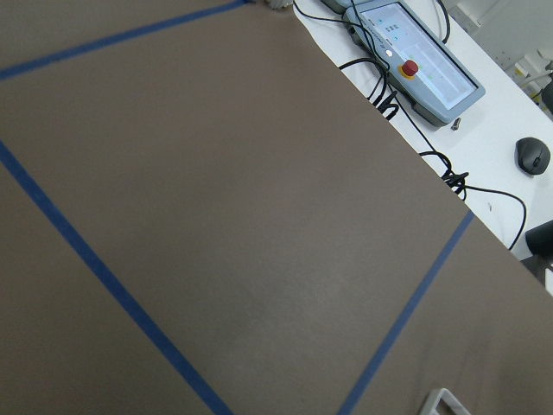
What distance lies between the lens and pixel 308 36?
1.784 ft

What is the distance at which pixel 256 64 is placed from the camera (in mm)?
474

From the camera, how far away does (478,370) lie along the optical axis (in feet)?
1.341

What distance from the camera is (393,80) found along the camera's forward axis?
2.483ft

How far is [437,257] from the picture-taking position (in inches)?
18.09

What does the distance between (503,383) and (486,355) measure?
3.0cm

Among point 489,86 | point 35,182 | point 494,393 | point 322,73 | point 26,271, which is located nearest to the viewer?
point 26,271

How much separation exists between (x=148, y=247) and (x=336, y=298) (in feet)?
0.579

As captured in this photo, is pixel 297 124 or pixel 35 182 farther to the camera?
pixel 297 124

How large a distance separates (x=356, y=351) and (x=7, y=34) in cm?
41.9

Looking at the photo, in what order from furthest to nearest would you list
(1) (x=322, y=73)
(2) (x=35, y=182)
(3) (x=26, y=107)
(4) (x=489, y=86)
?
(4) (x=489, y=86)
(1) (x=322, y=73)
(3) (x=26, y=107)
(2) (x=35, y=182)

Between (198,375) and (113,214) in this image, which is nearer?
(198,375)

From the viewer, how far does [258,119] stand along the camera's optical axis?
437 millimetres

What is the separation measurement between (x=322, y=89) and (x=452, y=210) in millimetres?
226

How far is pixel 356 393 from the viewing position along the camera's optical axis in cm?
34.0

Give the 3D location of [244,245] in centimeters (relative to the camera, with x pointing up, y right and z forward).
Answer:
(-3.6, -2.9, 35.9)

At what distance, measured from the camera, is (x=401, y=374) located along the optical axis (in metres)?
0.367

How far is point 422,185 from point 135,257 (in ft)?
1.182

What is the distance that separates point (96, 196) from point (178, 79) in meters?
0.159

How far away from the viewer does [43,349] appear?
260mm

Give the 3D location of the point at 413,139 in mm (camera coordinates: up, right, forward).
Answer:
(119, 244, 717)

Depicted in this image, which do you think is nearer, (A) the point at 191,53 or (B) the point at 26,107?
(B) the point at 26,107

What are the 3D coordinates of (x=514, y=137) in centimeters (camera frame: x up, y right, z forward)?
(15.3, 53.1, 89.3)
